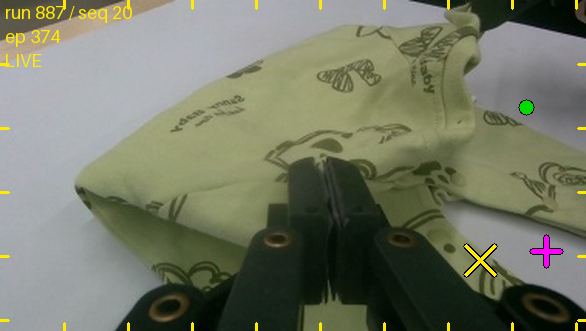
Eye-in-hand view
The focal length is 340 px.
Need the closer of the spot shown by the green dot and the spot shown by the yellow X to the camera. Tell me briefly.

Closer: the spot shown by the yellow X

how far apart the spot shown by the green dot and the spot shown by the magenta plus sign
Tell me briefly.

6.1 inches or so.

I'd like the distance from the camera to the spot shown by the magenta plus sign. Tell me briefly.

Approximately 7.3 inches.

